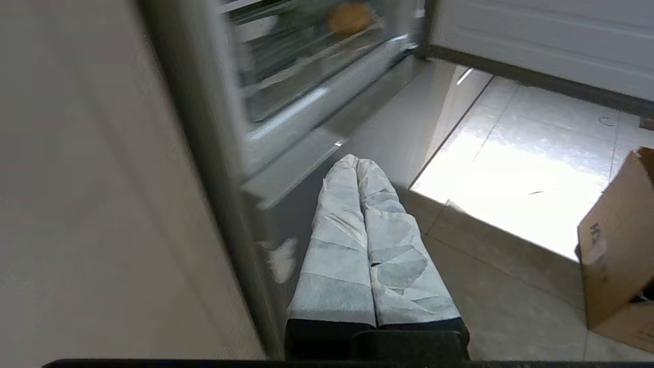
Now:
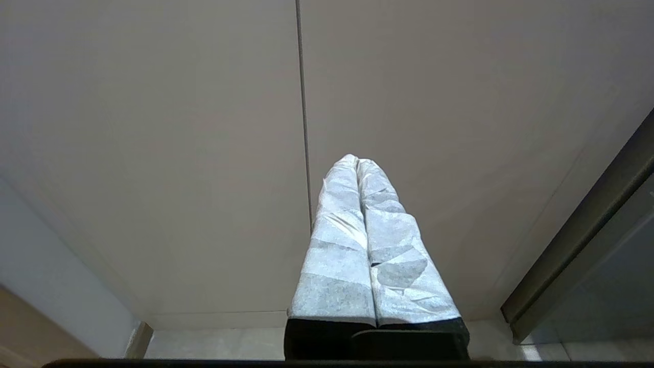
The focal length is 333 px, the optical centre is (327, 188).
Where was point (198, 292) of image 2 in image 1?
out of view
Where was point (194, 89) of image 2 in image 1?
out of view
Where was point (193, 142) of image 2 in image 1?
out of view
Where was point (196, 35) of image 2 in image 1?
out of view
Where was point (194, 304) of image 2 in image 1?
out of view
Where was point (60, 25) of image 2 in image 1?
out of view
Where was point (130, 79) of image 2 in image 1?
out of view
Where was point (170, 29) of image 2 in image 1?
out of view
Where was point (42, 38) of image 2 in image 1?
out of view
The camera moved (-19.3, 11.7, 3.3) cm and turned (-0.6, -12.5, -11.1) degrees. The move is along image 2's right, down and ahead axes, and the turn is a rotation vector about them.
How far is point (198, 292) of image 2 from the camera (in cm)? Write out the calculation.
In image 1: out of view, so can't triangulate
Depth by eye ~ 86.8 cm
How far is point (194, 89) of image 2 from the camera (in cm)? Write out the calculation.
In image 1: out of view, so can't triangulate
Depth by eye ~ 45.1 cm
